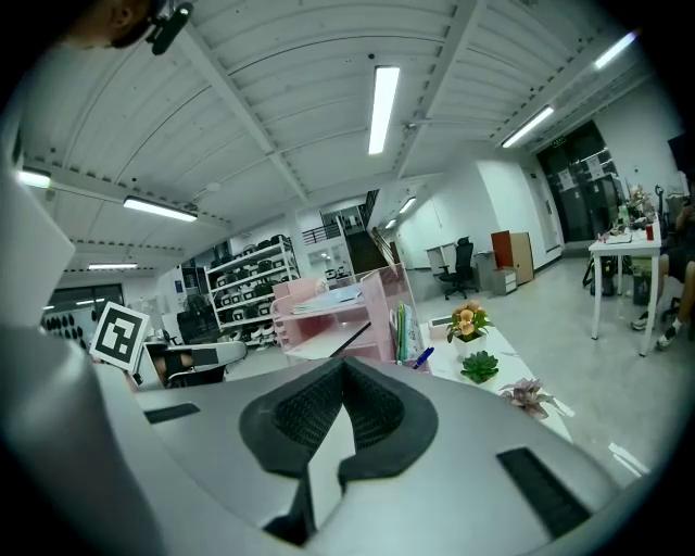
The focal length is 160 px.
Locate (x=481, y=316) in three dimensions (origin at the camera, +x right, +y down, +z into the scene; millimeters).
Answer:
(333, 102, 328)

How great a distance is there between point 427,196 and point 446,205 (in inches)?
29.64

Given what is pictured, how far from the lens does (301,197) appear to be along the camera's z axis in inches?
117.20

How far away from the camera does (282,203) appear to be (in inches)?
127.18

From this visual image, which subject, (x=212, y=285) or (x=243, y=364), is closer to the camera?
(x=243, y=364)

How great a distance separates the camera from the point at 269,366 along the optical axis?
7.002 feet

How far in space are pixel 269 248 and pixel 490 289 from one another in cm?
418.3

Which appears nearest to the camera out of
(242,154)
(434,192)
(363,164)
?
(242,154)

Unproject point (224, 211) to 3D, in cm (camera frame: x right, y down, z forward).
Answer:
(-243.8, -128.2, 273.2)

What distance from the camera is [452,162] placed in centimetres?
268.6

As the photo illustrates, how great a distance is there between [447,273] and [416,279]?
145.2 centimetres

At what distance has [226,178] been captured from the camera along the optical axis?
6.267 ft

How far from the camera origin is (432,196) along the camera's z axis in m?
3.737

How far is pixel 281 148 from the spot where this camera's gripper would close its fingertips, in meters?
2.490

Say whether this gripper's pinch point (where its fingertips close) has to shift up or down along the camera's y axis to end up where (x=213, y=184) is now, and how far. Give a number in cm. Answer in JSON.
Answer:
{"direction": "up", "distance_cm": 124.5}

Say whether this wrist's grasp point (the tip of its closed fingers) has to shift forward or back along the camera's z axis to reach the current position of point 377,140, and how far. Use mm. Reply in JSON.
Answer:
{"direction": "forward", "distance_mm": 1499}

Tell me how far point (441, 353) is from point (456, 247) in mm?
3326

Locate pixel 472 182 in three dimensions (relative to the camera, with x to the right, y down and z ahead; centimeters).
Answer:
(243.5, -176.2, 242.6)

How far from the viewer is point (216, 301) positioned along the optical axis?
307.2cm

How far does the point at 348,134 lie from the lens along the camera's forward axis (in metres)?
1.851

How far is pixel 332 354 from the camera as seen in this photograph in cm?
29.3

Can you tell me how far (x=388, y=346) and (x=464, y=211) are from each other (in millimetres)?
3848

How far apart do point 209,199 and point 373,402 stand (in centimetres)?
346.4

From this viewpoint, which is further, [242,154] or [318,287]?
[242,154]

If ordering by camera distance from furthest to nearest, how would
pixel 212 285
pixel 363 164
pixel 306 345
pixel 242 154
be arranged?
pixel 212 285
pixel 363 164
pixel 242 154
pixel 306 345

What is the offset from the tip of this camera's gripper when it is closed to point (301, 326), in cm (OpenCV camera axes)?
(-12.8, 10.4, 37.3)

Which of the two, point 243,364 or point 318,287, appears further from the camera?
point 243,364
